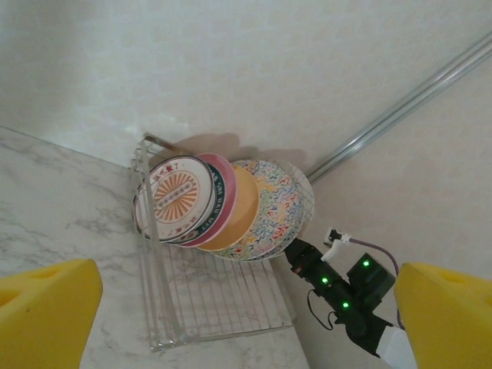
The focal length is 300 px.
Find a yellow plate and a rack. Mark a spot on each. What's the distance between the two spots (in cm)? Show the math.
Yellow plate: at (244, 213), depth ≈ 62.2 cm
Rack: at (202, 297), depth ≈ 61.6 cm
Difference in the image plane ≈ 19.4 cm
Depth difference = 62.2 - 61.6 = 0.6 cm
Distance = sqrt(difference in the image plane^2 + depth difference^2) = sqrt(19.4^2 + 0.6^2) = 19.4 cm
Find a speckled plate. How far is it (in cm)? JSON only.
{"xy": [280, 209], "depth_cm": 67.1}
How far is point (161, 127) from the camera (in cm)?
62.2
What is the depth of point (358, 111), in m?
0.772
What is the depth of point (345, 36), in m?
0.576
